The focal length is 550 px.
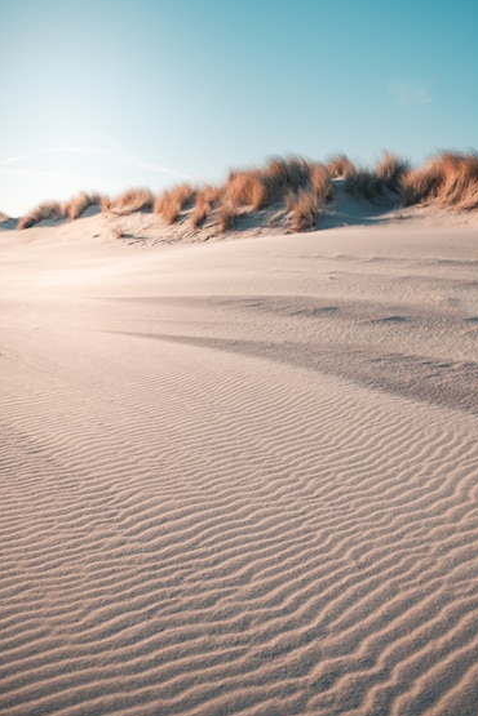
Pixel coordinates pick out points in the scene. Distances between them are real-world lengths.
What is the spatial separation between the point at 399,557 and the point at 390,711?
0.88m

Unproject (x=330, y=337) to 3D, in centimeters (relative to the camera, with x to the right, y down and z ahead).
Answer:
(115, -26, 690)

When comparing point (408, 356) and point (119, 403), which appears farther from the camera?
point (408, 356)

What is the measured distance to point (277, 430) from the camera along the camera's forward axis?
14.0 ft

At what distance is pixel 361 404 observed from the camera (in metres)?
4.77

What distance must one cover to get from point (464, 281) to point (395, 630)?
719cm

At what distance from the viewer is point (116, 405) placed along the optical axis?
4619 mm

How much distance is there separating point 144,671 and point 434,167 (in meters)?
14.4

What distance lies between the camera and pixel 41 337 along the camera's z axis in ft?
22.7

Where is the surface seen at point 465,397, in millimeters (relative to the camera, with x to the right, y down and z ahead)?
(2010, 355, 4842)

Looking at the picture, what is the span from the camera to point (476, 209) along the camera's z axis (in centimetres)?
1244

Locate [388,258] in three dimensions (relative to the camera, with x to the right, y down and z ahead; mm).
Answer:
(2690, -1793, 9892)

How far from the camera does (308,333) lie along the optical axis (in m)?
7.10

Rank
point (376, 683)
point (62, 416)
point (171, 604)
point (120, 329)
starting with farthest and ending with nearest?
point (120, 329) → point (62, 416) → point (171, 604) → point (376, 683)

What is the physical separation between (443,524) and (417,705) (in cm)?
119

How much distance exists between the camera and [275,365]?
6.01 meters

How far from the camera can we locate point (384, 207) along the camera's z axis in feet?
48.5

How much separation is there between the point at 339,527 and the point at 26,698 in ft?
5.49

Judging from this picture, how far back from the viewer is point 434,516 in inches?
119

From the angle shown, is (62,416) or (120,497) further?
(62,416)

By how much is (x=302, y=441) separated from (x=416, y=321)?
3.75 meters

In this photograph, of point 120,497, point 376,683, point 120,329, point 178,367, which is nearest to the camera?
point 376,683
